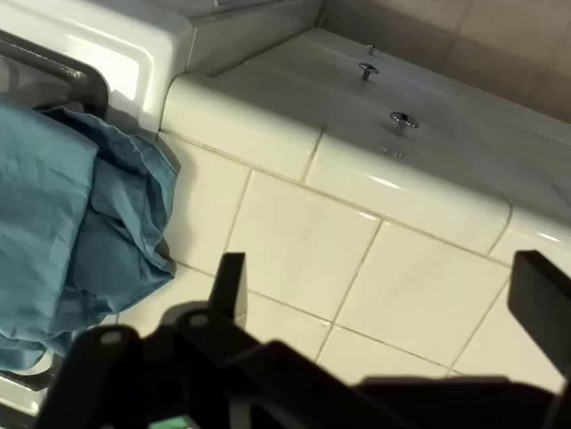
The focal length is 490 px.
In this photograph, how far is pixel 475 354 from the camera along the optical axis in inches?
16.82

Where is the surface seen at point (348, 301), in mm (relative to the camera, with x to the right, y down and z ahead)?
(54, 75, 429)

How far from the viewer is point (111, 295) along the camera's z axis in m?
0.42

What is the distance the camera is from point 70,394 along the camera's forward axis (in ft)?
0.30

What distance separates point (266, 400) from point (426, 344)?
37.7 centimetres

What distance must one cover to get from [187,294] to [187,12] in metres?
0.25

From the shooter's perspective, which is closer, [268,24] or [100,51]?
[100,51]

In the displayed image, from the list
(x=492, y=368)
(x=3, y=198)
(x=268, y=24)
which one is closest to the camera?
(x=3, y=198)

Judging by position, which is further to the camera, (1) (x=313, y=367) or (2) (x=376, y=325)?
(2) (x=376, y=325)

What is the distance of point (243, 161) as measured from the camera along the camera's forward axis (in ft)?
1.29

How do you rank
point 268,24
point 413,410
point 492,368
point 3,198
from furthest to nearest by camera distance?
point 268,24 > point 492,368 > point 3,198 > point 413,410

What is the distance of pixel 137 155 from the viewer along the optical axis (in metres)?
0.39

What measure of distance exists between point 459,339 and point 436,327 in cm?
2.3

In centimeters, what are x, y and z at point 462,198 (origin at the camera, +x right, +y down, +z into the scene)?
(13.5, -1.2, 37.5)

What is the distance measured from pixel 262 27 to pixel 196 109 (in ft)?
0.80

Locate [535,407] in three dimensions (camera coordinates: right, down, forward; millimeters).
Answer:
(45, 35, 89)

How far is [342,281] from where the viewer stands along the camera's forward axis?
0.42m

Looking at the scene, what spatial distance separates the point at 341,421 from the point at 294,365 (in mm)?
18

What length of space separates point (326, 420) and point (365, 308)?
0.36 m

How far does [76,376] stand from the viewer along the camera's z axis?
95 mm

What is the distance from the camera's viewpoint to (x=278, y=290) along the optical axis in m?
0.44

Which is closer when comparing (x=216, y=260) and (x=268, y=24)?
(x=216, y=260)

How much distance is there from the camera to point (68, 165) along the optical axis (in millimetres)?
364
